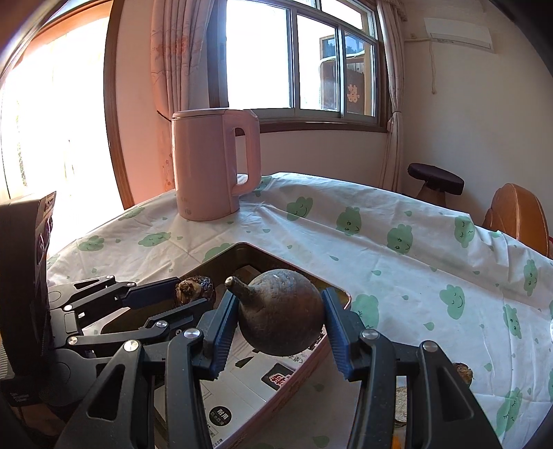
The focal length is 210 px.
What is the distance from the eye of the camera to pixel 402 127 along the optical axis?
1.722 metres

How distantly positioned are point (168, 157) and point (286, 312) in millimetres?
995

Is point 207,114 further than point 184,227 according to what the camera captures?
No

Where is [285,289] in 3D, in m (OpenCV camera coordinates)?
(0.003, 0.024, 0.097)

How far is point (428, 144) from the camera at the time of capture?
5.629 feet

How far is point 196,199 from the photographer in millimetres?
381

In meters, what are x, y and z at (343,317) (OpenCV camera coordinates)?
(0.029, 0.036, 0.089)

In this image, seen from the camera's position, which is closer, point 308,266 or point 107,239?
point 308,266

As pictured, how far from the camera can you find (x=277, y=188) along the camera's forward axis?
0.423 meters

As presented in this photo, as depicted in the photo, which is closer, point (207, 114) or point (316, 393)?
point (316, 393)

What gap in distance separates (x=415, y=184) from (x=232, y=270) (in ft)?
7.484

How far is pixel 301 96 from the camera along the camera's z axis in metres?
1.286

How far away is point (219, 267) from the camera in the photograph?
24.2 cm

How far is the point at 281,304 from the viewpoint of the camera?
92 millimetres

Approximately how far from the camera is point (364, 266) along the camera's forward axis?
0.896ft

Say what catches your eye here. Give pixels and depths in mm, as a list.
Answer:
- stem [241, 289]: 95 mm

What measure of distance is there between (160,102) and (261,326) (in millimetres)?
1026

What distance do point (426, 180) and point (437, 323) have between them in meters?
1.826
